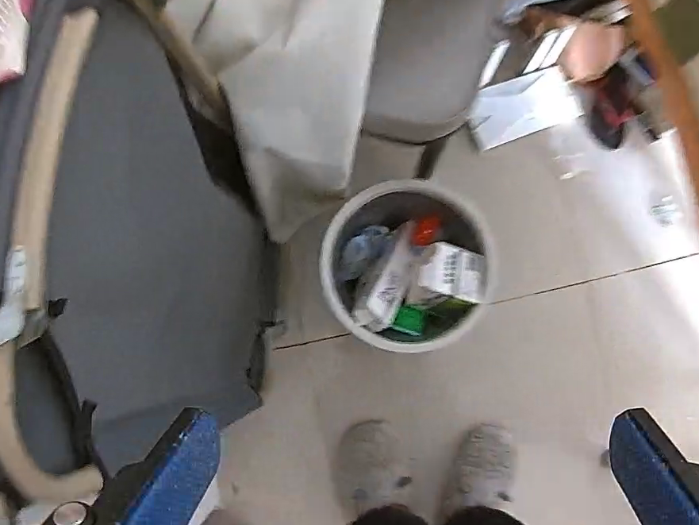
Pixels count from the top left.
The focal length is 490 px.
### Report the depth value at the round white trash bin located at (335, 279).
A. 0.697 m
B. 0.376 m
A

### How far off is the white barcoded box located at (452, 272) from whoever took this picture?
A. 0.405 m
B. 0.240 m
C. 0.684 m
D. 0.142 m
C

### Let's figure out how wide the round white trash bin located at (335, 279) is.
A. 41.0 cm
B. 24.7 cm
B

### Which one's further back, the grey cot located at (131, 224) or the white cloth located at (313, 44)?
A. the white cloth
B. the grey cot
A

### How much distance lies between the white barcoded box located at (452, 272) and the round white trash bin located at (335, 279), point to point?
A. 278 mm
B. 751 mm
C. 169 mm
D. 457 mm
C

